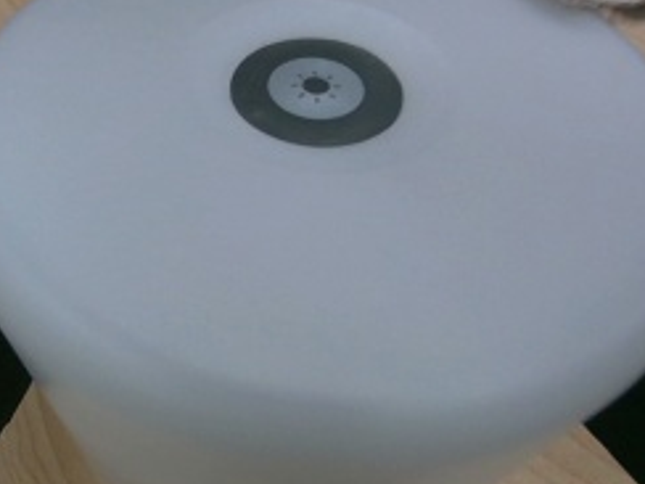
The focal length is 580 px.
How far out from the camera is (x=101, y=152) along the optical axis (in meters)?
0.059

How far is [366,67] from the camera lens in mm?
71

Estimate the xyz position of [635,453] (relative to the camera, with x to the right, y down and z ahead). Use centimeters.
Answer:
(4.1, 2.8, 8.4)

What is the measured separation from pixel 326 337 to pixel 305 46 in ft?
0.128

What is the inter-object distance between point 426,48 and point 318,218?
0.101 feet

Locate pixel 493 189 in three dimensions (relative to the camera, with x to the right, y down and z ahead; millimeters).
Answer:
(18, -6, 64)

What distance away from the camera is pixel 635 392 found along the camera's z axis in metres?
0.082

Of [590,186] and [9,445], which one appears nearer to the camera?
[590,186]

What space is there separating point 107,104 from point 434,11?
4.5cm

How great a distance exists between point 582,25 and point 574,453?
128 millimetres

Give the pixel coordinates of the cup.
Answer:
[326,231]

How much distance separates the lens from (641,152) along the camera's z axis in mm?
70

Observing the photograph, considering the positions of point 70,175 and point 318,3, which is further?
point 318,3

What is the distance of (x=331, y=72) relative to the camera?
0.229 feet

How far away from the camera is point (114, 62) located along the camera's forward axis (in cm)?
6.7

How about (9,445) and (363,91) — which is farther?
(9,445)

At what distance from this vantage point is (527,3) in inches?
3.21

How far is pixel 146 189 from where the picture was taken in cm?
5.7
